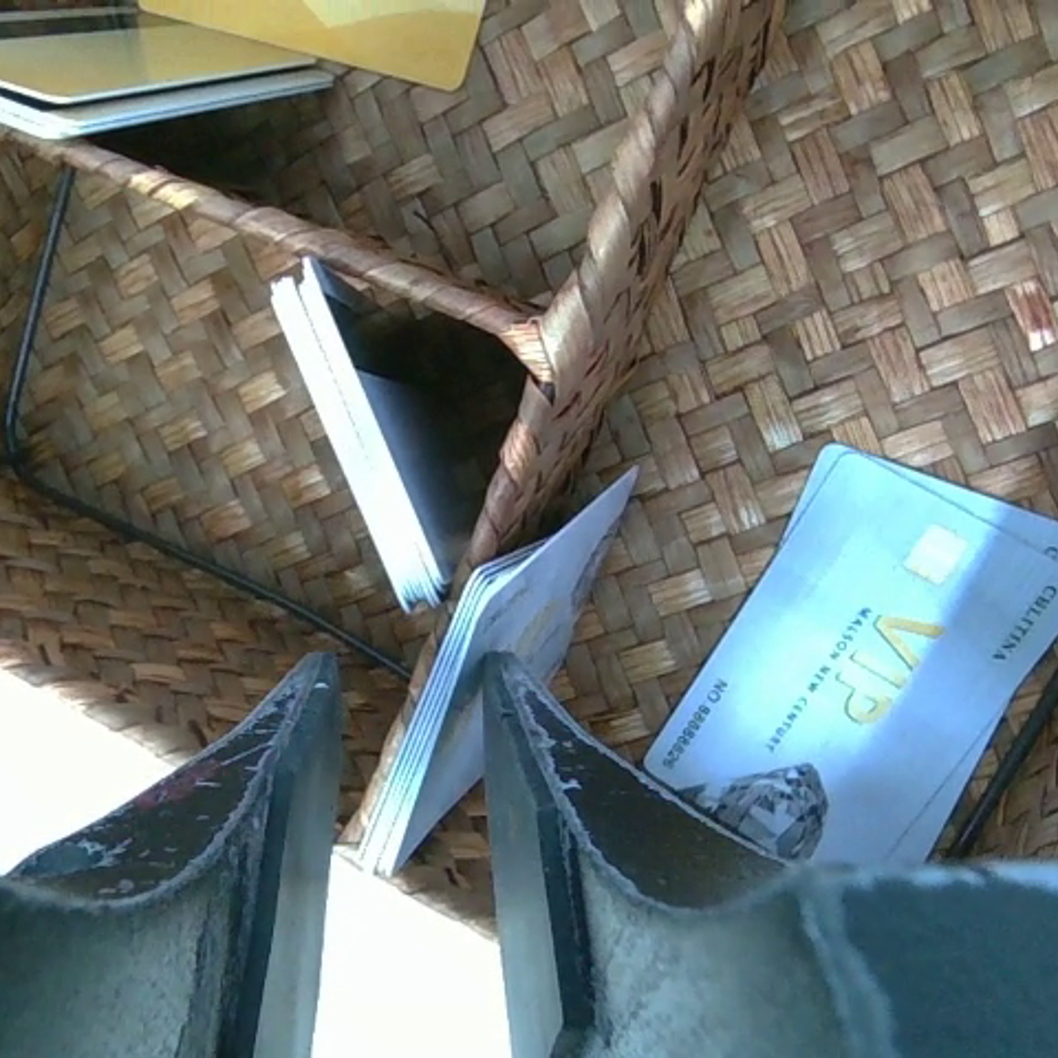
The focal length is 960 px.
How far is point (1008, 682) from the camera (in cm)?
19.4
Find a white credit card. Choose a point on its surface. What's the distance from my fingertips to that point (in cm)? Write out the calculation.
Where the fingertips would meet: at (411, 667), depth ~ 14.9 cm
White credit card: at (907, 611), depth ~ 19.9 cm
Ahead = object depth - fingertip depth = 19.9 - 14.9 = 5.0 cm
Right of the fingertips ~ 10.3 cm
Down from the fingertips ~ -0.4 cm
Straight-line distance = sqrt(ahead**2 + right**2 + down**2) = sqrt(5.0**2 + 10.3**2 + (-0.4)**2) = 11.5 cm
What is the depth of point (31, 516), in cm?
24.8
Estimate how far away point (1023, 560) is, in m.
0.191
